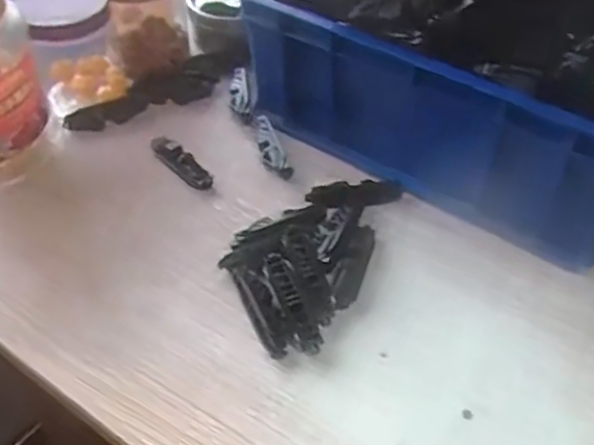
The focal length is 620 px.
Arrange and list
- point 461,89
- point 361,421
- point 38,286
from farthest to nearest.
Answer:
point 38,286 → point 461,89 → point 361,421

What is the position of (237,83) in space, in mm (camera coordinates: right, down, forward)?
(-59, -138, 618)

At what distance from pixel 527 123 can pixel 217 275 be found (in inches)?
9.70

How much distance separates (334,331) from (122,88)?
352 mm

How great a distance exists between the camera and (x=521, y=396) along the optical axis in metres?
0.41

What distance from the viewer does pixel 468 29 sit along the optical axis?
0.42 meters

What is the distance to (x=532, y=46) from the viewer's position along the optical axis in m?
0.41

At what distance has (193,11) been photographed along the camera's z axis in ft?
2.19

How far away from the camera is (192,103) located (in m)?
0.62

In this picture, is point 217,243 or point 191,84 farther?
point 191,84

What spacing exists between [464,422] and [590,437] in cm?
7.7

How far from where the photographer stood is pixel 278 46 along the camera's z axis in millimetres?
520

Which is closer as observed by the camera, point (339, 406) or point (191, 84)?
point (339, 406)

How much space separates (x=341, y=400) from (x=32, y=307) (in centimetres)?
23.5

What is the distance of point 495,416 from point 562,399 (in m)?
0.05

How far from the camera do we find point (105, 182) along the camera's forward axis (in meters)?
0.56

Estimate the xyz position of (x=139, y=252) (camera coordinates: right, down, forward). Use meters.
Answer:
(-0.126, 0.024, 0.497)

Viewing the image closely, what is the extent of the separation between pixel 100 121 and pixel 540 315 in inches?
16.39

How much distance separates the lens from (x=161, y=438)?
15.20 inches

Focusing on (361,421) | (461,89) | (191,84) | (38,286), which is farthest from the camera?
(191,84)

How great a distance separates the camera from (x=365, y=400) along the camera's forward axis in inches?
15.87

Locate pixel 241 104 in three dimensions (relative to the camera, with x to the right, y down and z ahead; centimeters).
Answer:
(-5.4, -11.5, 60.6)
